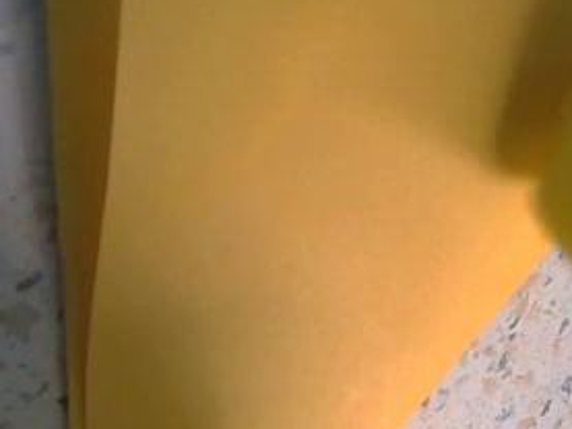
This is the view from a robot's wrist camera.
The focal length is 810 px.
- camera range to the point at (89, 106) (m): 0.061
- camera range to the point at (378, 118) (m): 0.079
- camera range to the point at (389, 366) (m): 0.093
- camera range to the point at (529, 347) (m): 0.112
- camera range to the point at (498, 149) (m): 0.091
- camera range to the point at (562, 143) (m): 0.079
